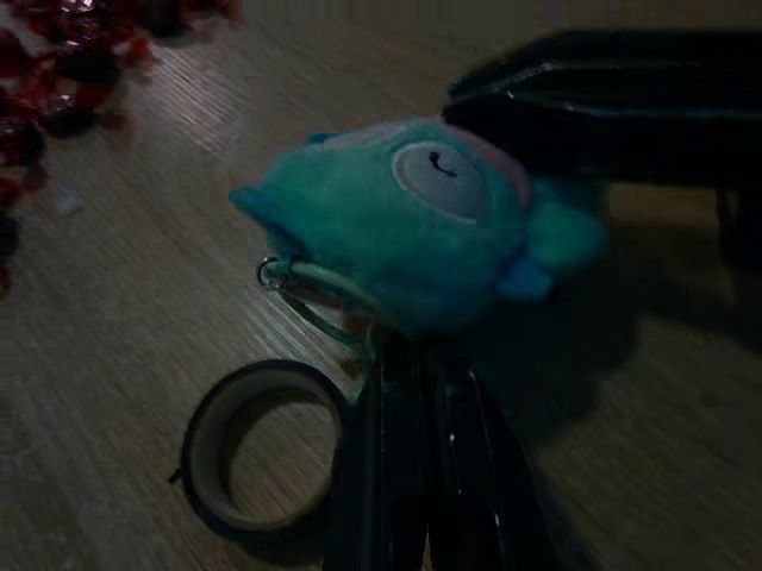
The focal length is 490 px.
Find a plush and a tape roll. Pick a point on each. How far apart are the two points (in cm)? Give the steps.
Plush: at (405, 227), depth ≈ 9.6 cm
Tape roll: at (256, 446), depth ≈ 13.1 cm
Difference across the image ≈ 6.7 cm
Depth difference = 13.1 − 9.6 = 3.5 cm
Total distance = √(difference across the image² + depth difference²) = √(6.7² + 3.5²) = 7.6 cm
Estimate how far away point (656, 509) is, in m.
0.11
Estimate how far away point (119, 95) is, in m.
0.22
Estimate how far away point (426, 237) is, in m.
0.10
